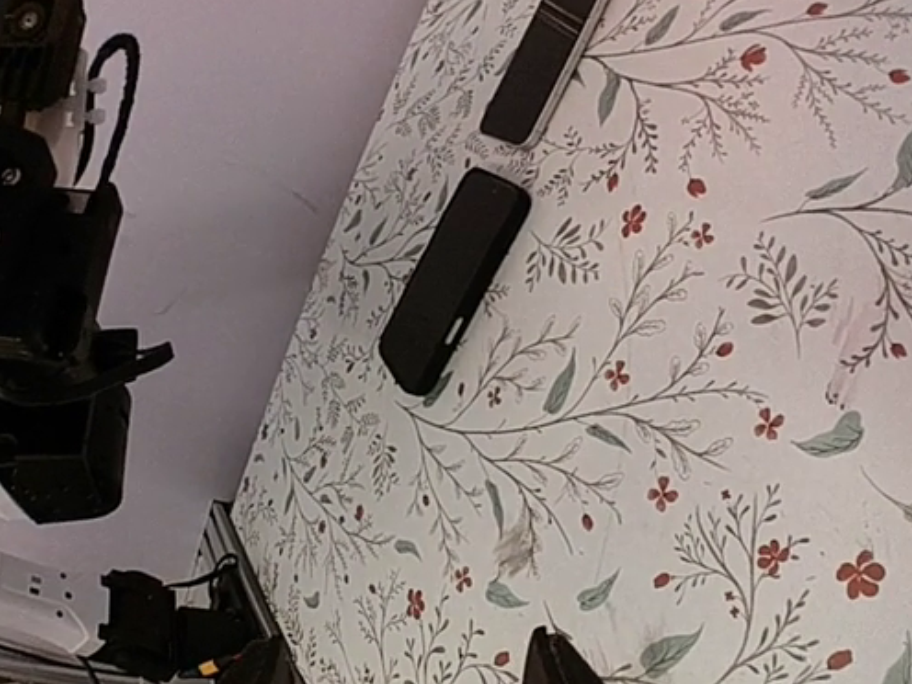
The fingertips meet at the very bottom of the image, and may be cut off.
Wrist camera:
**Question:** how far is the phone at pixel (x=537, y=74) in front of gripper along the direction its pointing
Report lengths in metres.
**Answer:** 0.362 m

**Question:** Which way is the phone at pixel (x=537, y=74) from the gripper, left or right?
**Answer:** right

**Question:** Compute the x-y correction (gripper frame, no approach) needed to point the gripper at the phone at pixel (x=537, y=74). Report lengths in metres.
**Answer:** right 0.094 m, up 0.088 m

